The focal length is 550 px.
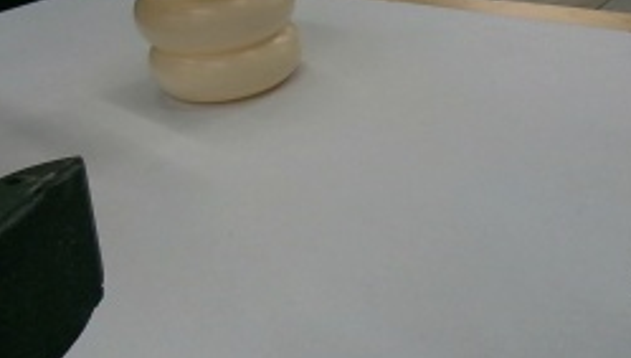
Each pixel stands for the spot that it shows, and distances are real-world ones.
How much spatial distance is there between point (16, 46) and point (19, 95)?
0.132 metres

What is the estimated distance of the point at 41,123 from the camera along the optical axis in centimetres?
36.3

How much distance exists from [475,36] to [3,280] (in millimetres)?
387

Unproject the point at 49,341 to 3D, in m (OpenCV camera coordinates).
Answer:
(-0.037, 0.022, 0.077)

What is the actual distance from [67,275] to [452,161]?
0.213 meters

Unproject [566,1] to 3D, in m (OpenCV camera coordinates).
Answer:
(1.202, -0.849, 2.603)

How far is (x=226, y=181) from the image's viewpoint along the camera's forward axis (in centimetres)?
27.6

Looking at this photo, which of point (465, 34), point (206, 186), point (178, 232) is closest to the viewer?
point (178, 232)

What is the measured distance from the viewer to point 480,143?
0.277 meters

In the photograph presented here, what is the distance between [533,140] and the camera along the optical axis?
0.892 feet

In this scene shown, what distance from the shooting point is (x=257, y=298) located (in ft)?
0.672

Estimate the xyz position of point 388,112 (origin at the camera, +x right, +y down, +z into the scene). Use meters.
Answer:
(0.043, -0.038, 0.318)

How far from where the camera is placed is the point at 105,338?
0.649 feet

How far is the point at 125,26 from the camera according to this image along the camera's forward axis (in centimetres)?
52.9

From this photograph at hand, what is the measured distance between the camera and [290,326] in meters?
0.192

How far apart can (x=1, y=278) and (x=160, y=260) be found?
167 millimetres

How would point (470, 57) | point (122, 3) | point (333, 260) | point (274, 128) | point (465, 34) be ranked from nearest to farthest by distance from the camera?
1. point (333, 260)
2. point (274, 128)
3. point (470, 57)
4. point (465, 34)
5. point (122, 3)

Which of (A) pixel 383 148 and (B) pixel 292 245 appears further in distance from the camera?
(A) pixel 383 148

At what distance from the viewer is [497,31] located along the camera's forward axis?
40.7cm

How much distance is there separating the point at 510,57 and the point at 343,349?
0.260 meters

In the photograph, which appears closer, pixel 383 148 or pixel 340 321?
pixel 340 321

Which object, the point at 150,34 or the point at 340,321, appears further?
the point at 150,34

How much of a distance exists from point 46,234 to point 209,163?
218mm
